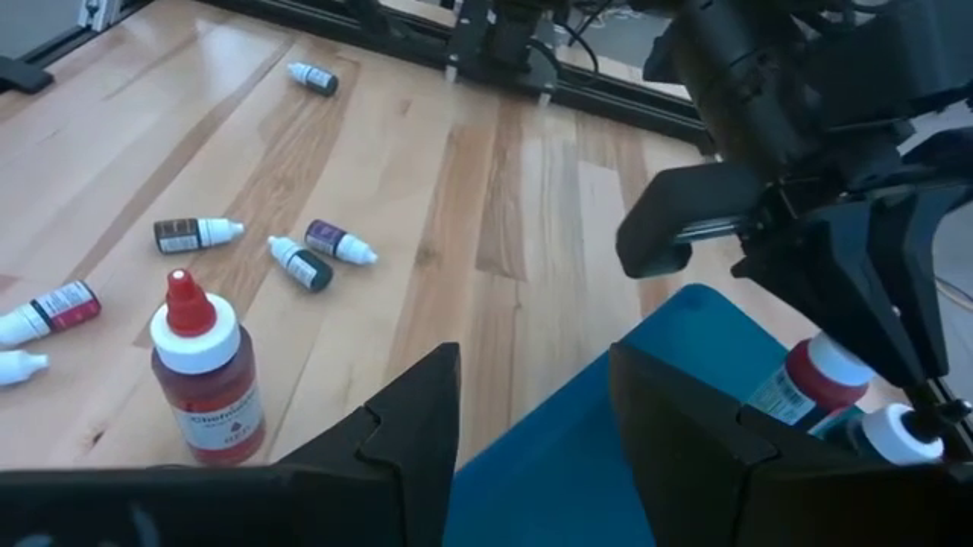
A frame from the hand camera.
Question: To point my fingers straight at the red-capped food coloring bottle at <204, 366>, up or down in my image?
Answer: Down.

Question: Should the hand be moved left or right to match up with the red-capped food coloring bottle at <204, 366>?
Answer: Left.

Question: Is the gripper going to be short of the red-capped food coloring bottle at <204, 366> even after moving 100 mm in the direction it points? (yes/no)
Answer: No.

